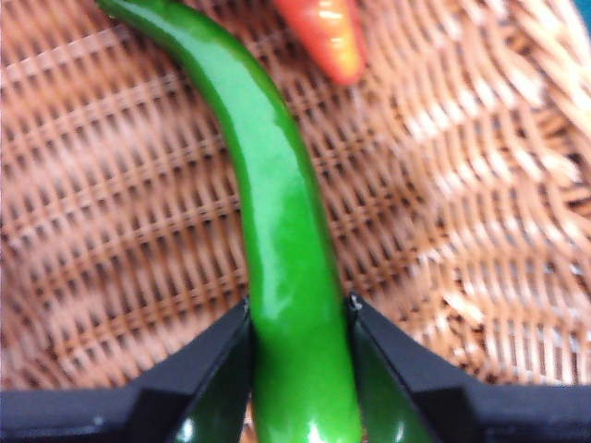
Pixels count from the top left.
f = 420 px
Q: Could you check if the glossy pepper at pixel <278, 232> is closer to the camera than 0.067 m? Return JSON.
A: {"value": false}
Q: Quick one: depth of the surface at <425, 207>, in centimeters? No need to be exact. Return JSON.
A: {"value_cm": 15}
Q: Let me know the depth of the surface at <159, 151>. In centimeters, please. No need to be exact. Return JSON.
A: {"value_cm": 15}
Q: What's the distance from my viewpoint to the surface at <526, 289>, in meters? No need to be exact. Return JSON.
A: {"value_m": 0.13}
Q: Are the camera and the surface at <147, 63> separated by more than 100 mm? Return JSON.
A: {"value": true}
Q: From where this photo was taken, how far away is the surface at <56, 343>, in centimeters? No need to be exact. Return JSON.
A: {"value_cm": 14}
